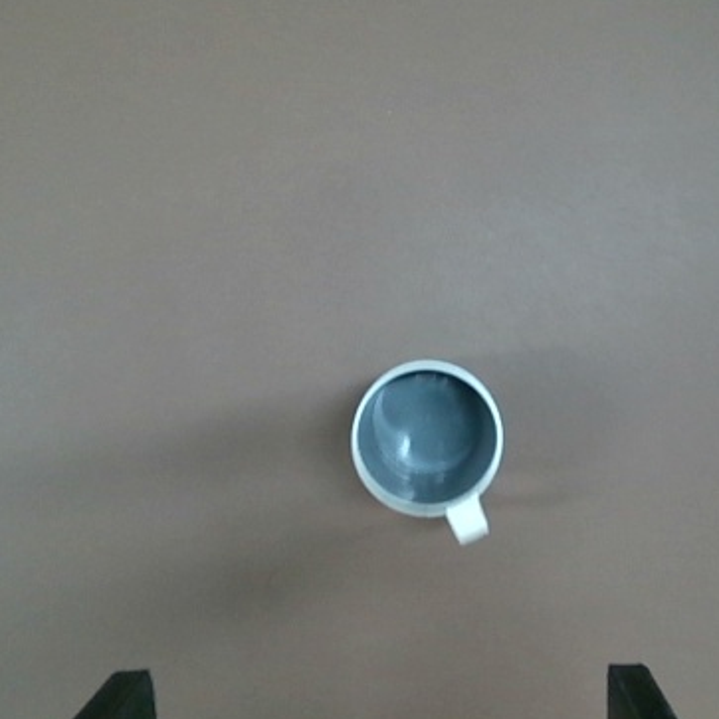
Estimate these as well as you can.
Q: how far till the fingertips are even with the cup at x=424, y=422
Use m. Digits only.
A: 0.341
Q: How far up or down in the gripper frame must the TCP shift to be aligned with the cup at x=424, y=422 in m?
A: 0.006 up
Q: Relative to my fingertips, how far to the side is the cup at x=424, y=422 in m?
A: 0.009 to the right
